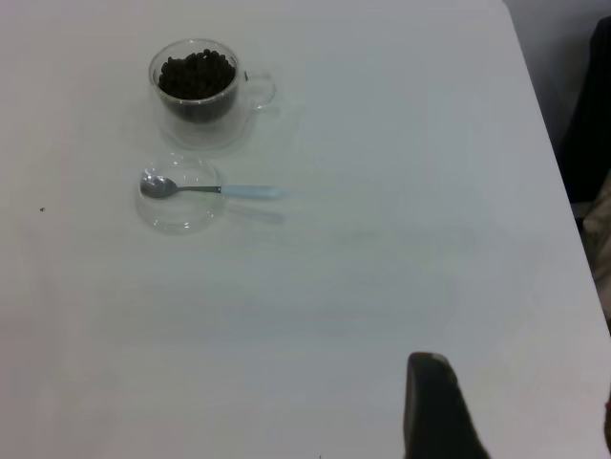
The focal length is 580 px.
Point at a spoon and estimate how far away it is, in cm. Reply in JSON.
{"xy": [158, 186], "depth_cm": 56.7}
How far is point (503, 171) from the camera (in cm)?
58.7
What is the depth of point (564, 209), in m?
0.564
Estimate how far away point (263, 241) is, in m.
0.541
